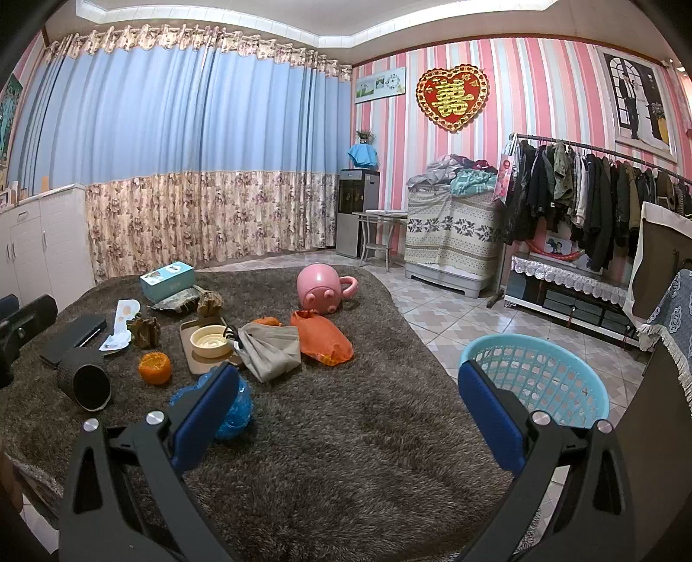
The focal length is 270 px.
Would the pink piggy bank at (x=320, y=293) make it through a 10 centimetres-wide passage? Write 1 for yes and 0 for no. 1
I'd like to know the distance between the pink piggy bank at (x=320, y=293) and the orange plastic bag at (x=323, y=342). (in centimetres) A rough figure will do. 11 centimetres
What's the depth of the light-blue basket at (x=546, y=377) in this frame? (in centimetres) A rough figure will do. 35 centimetres
